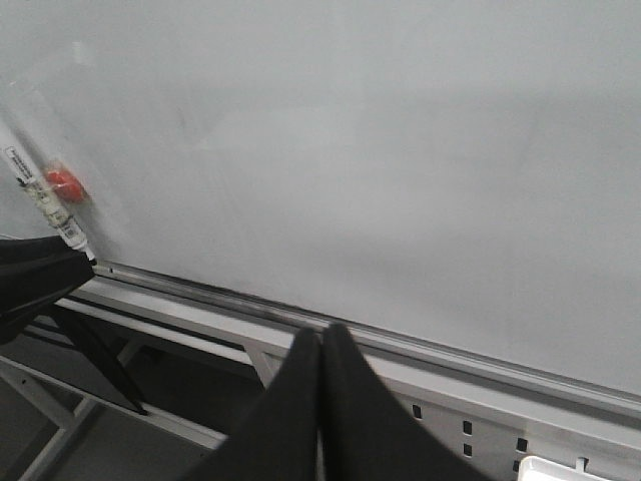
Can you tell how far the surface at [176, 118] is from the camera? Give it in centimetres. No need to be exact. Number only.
26

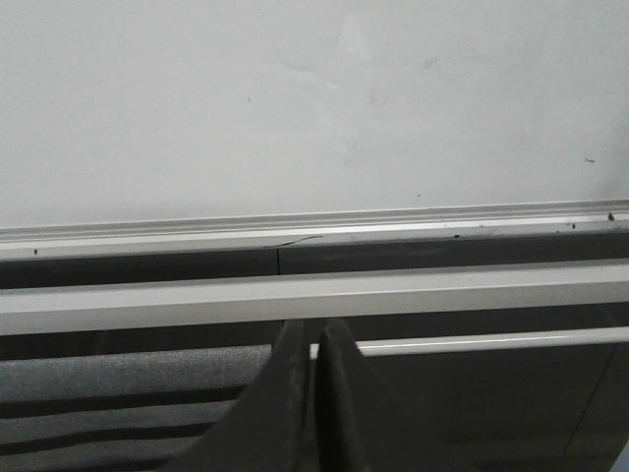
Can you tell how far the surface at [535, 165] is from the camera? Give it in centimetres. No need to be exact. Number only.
25

